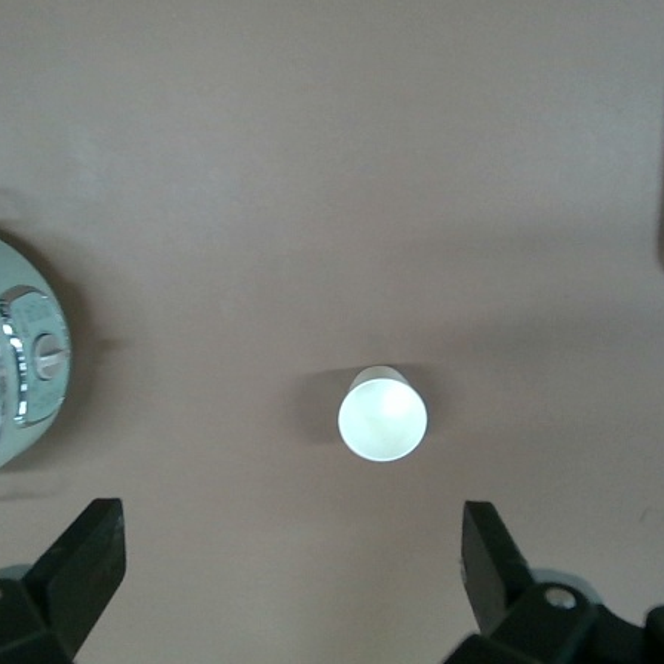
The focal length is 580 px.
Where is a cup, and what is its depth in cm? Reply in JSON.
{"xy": [381, 415], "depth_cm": 51.0}
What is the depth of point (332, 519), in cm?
61.9
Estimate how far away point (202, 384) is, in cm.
59.3
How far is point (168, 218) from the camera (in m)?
0.562
